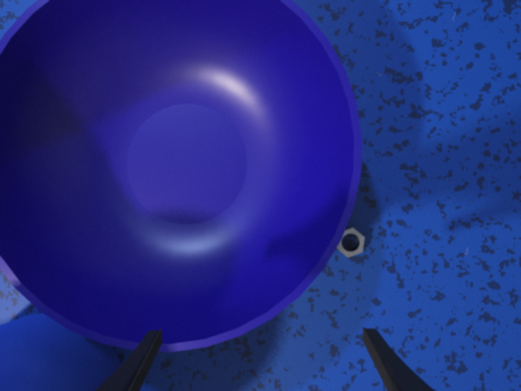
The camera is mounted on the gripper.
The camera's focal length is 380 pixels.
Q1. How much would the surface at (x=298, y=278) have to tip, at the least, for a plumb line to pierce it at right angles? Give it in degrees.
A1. ~76 degrees

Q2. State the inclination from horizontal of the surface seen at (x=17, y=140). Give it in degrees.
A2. ~65 degrees

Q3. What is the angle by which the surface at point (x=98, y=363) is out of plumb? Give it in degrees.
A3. ~3 degrees

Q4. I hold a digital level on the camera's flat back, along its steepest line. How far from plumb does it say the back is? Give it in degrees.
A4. ~88 degrees

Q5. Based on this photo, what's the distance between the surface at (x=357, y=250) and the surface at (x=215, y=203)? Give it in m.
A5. ~0.073 meters

